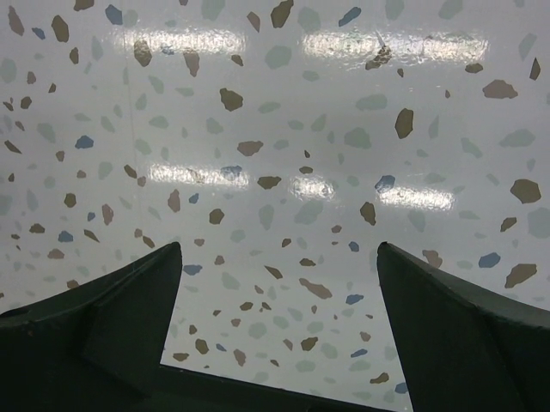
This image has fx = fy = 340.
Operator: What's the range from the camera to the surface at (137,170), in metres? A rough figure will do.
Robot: 0.29 metres
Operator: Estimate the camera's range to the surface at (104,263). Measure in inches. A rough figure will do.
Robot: 13 inches
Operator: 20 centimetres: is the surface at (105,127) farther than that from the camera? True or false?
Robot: true
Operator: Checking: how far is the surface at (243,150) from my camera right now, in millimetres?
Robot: 267 millimetres
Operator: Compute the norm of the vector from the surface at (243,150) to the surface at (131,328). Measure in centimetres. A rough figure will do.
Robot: 19 centimetres
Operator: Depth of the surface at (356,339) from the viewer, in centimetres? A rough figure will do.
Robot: 30 centimetres
